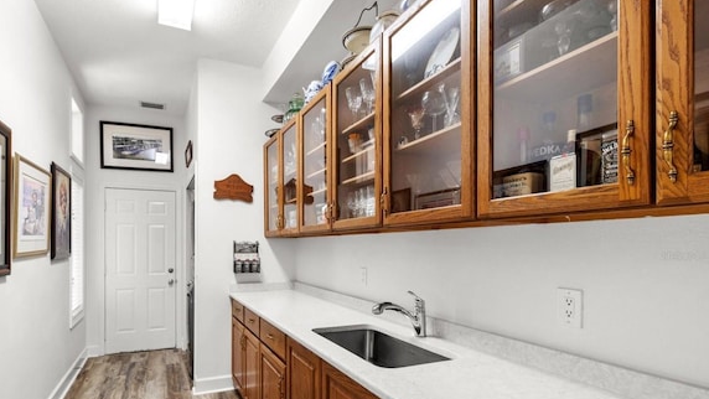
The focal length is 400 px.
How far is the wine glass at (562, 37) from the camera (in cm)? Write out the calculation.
Edge pixels: (559, 22), (562, 55)
Actual size ≈ 8.7 cm
Size in pixels = √((562 − 559)² + (55 − 22)²) = 33 px
Depth = focal length × actual size ÷ size in pixels = 400 × 8.7 ÷ 33 = 105.5 cm
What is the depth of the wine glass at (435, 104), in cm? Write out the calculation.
Edge pixels: (436, 86), (437, 130)
Actual size ≈ 16.9 cm
Size in pixels = √((437 − 436)² + (130 − 86)²) = 44 px
Depth = focal length × actual size ÷ size in pixels = 400 × 16.9 ÷ 44 = 153.6 cm
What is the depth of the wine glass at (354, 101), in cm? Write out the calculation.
Edge pixels: (351, 86), (356, 115)
Actual size ≈ 15.0 cm
Size in pixels = √((356 − 351)² + (115 − 86)²) = 29 px
Depth = focal length × actual size ÷ size in pixels = 400 × 15.0 ÷ 29 = 206.9 cm
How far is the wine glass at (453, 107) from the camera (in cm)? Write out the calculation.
Edge pixels: (455, 87), (450, 126)
Actual size ≈ 13.6 cm
Size in pixels = √((455 − 450)² + (126 − 87)²) = 39 px
Depth = focal length × actual size ÷ size in pixels = 400 × 13.6 ÷ 39 = 139.5 cm
